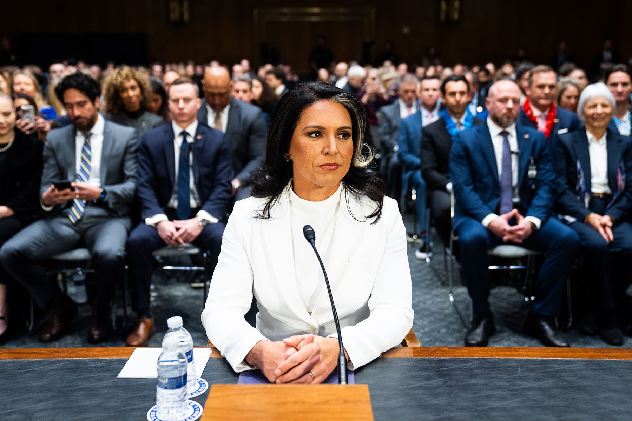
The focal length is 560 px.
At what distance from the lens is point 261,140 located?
4258 mm

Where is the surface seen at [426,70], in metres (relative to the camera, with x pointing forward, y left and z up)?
(10.46, -2.07, 2.64)

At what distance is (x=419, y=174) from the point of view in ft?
15.6

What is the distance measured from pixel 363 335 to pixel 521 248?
219cm

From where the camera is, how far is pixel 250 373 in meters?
1.36

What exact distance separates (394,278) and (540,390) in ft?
1.71

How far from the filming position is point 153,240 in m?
3.24

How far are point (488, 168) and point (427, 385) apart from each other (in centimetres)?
243

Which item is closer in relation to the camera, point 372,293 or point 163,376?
point 163,376

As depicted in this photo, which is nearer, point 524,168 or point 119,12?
point 524,168

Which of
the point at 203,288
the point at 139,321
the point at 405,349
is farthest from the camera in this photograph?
the point at 203,288

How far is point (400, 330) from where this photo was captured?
5.02 feet

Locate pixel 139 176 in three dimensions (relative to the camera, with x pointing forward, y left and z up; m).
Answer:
(3.49, 1.11, 0.21)

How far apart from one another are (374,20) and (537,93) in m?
11.9

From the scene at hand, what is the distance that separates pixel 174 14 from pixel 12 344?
1335 centimetres

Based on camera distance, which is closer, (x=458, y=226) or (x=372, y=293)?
(x=372, y=293)

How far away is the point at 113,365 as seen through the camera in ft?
4.47

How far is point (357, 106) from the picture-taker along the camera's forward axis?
169 centimetres

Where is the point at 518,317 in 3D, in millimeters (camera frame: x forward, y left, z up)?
(3551, -1291, -682)

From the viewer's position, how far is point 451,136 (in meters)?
4.21

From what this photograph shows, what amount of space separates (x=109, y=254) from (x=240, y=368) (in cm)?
199

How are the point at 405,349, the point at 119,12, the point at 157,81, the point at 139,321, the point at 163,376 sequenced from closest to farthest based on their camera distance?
the point at 163,376
the point at 405,349
the point at 139,321
the point at 157,81
the point at 119,12

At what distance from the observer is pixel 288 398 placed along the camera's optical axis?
112 cm
